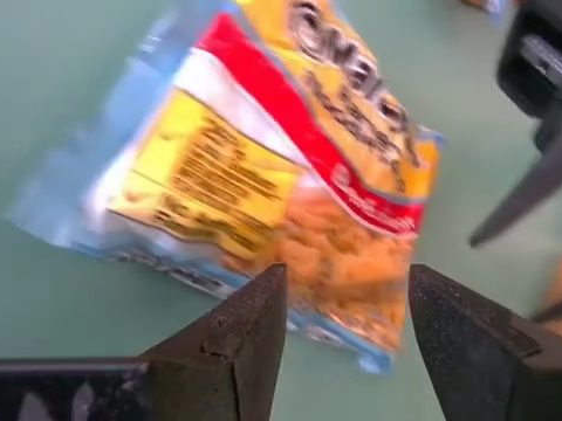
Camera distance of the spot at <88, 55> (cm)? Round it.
12 cm
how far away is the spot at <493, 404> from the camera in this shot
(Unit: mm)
61 mm
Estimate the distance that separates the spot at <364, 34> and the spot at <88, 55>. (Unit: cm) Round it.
14 cm
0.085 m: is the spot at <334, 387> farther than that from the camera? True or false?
true
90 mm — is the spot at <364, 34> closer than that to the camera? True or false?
false
